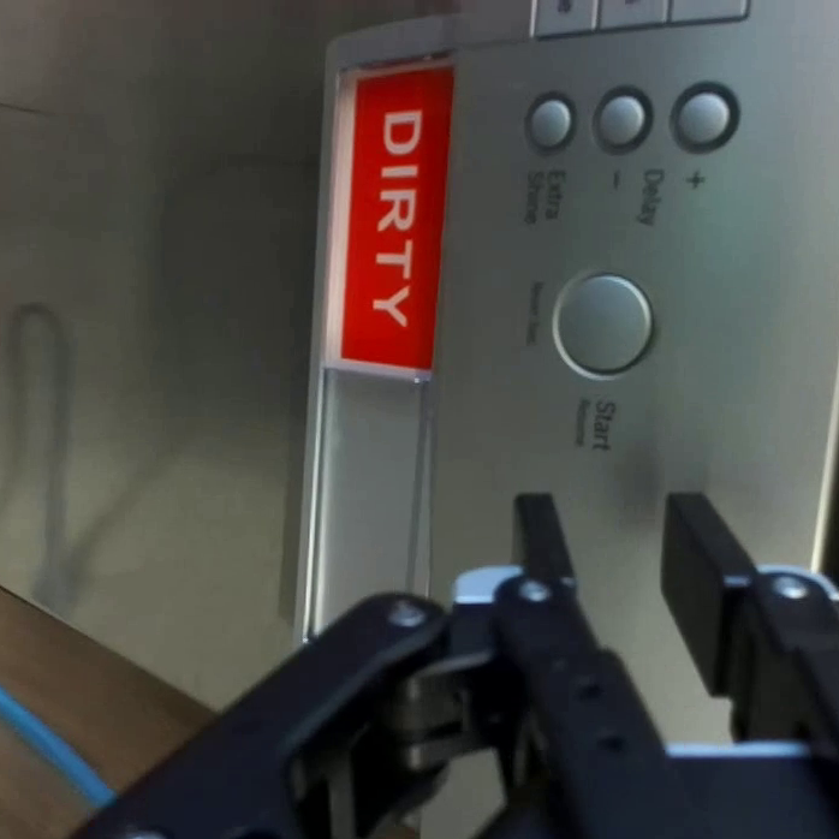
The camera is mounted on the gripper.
Operator: To end up at the red DIRTY sign, should the big round silver button be nudged left or right?
Robot: left
Operator: Does the big round silver button have a width above 12 mm? Reply YES or NO.
Robot: YES
